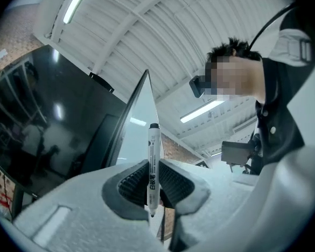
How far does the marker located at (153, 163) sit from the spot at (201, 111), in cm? 185.9 centimeters
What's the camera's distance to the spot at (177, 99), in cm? 195.3 centimeters
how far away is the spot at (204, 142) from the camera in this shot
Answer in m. 3.671 meters
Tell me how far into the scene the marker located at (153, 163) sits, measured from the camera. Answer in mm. 104 millimeters
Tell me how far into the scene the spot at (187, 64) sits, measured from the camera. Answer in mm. 1315 millimeters
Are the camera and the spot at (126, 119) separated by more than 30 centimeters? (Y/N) N
